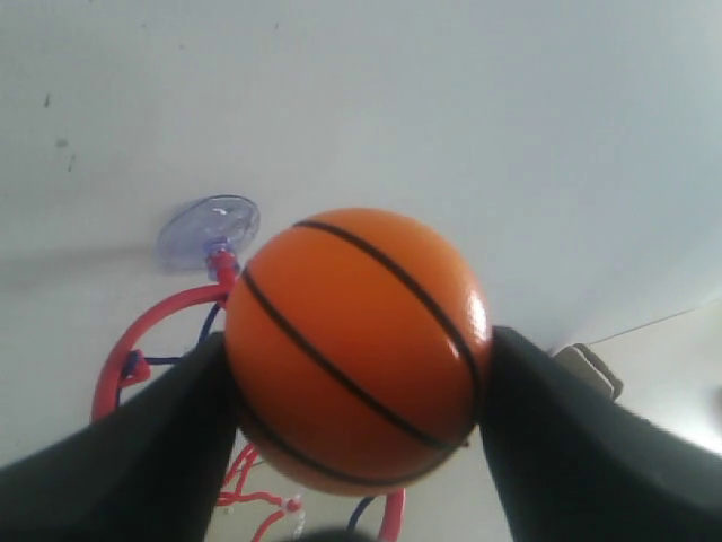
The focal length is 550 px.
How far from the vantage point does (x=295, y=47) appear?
0.17 m

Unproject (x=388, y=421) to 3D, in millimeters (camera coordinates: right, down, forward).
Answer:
(5, 32, 100)

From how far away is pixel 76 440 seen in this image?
7.3 centimetres

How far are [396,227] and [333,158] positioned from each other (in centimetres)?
10.4

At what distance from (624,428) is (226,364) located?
0.07 m

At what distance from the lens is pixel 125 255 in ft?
0.62

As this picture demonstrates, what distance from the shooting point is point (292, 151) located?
0.651 ft

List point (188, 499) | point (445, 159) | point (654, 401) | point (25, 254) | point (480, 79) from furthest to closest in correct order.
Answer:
point (654, 401) > point (445, 159) > point (480, 79) > point (25, 254) > point (188, 499)

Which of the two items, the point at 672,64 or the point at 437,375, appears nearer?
the point at 437,375

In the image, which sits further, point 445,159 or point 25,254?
point 445,159

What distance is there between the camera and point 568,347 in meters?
0.74

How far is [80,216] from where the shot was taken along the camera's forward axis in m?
0.17

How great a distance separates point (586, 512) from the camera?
69 millimetres

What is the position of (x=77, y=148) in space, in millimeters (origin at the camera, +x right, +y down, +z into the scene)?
(-77, -27, 153)

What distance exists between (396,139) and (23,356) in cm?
15.9

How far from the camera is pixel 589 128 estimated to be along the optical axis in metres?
0.32

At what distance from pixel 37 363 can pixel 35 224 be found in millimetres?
68

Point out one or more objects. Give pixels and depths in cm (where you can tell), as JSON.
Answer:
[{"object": "clear suction cup", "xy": [209, 229]}, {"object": "ball", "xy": [359, 349], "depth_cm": 10.0}, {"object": "red ring", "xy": [148, 340]}]
